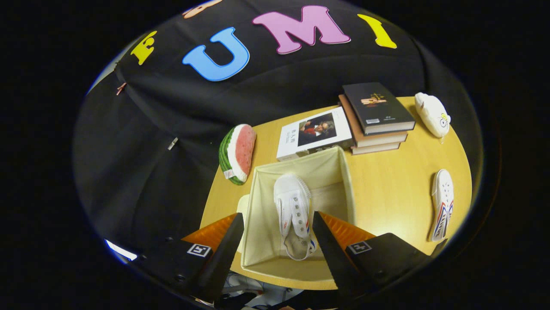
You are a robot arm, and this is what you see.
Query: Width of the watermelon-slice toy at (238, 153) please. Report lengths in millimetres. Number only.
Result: 143
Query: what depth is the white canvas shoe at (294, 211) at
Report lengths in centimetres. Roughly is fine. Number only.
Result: 29
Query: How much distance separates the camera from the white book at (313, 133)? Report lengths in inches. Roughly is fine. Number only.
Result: 18
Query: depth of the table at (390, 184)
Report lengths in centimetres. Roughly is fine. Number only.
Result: 30
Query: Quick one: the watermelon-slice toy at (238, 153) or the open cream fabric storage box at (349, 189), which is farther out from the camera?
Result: watermelon-slice toy
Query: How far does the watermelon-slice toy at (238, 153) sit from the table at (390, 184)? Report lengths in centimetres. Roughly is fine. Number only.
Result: 55
